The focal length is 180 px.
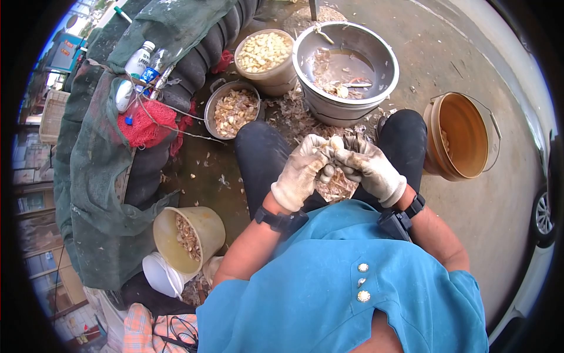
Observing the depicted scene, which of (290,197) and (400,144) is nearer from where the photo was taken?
(290,197)

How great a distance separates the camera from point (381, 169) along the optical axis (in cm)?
26.1

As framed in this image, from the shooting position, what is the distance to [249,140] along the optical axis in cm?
39.9

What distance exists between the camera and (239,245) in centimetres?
30.6

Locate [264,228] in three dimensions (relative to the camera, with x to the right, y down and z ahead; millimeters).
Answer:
(-41, 85, 306)

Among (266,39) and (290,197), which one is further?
(266,39)

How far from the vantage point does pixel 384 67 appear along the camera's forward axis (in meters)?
0.429

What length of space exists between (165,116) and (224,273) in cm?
41.6

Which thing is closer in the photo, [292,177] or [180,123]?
[292,177]

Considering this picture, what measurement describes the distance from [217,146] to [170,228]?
20.11 inches

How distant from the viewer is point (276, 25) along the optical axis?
830 millimetres

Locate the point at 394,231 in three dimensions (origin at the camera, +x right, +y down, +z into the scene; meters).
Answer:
(0.180, 0.087, 0.258)

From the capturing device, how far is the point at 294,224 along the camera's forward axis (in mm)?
352

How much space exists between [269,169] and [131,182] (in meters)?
0.518

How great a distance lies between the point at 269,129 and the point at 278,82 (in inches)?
15.57

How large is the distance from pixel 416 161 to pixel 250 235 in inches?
15.11

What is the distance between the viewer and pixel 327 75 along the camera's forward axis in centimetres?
50.7

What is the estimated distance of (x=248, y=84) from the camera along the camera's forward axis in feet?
2.299

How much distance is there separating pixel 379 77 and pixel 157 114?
668mm

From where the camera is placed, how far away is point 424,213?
0.801 ft

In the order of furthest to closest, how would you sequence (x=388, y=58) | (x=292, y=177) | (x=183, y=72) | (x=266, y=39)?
(x=266, y=39)
(x=183, y=72)
(x=388, y=58)
(x=292, y=177)

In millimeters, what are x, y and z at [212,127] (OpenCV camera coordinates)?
(-353, -249, 771)

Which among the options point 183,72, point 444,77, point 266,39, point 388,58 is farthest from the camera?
point 444,77
